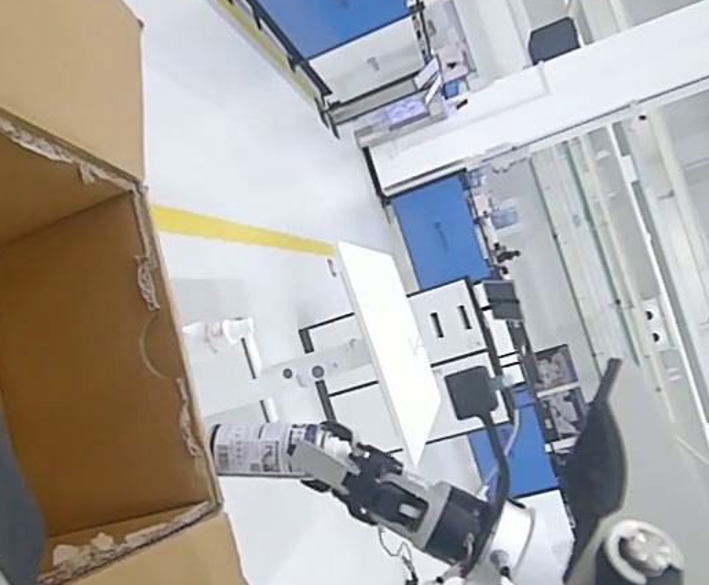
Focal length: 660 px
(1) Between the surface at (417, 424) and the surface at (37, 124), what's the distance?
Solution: 1.64 m
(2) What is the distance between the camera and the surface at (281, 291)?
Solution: 3.32 m
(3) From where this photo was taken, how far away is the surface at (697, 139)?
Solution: 6.80 m
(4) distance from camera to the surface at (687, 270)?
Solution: 6.93 m
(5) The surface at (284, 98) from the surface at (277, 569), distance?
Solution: 3.17 m
